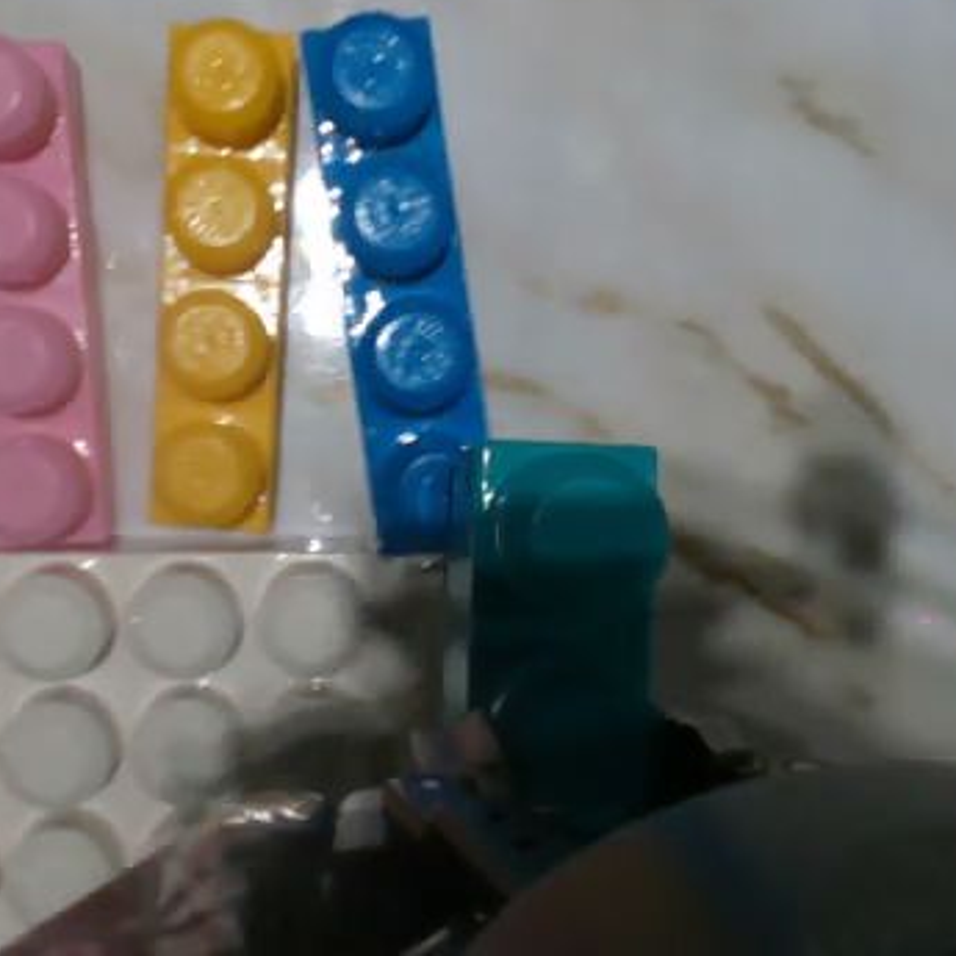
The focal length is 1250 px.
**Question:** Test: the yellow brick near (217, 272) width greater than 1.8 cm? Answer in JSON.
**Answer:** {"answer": true}

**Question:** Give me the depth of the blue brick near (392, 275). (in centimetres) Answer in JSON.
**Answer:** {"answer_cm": 29.0}

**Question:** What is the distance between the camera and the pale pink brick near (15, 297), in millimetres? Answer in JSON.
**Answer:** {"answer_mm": 313}

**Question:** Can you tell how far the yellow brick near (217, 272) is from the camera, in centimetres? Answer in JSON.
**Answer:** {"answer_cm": 30.9}

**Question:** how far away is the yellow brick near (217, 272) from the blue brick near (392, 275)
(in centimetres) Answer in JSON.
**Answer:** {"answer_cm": 4.6}

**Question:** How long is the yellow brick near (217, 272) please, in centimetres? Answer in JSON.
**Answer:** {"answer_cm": 11.9}

